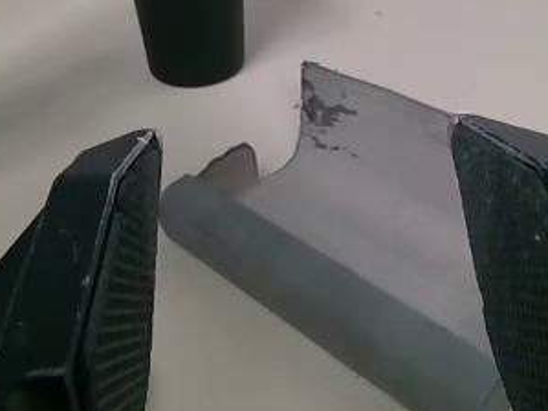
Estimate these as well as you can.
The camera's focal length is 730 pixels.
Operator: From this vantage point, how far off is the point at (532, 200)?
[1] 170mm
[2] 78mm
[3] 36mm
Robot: [2]
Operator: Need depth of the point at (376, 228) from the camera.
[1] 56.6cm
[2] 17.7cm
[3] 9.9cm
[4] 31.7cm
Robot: [4]
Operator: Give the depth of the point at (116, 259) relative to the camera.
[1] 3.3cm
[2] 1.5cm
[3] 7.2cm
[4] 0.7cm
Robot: [3]
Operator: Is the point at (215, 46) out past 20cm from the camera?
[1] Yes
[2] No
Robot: [1]
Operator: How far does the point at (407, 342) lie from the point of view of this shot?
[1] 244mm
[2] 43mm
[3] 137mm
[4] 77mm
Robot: [1]
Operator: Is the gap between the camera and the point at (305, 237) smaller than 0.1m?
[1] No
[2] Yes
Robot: [1]
